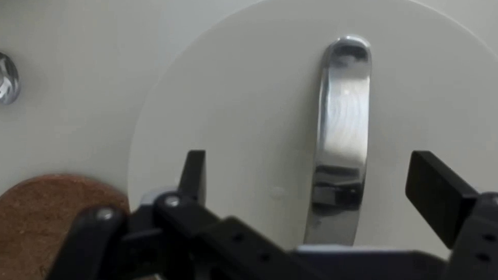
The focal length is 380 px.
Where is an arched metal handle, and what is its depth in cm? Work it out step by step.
Position in the image: (345, 117)
Endpoints: (317, 138), (367, 143)
Span in the image = √((367 − 317)² + (143 − 138)²) = 50 px
True span ≈ 2.0 cm
Depth = focal length × true span / span in the image = 380 × 2.0 / 50 = 15.2 cm
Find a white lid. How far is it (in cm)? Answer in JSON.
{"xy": [252, 112], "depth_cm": 17.5}
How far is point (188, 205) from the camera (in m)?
0.113
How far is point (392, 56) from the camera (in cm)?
16.9
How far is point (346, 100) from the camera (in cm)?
15.2
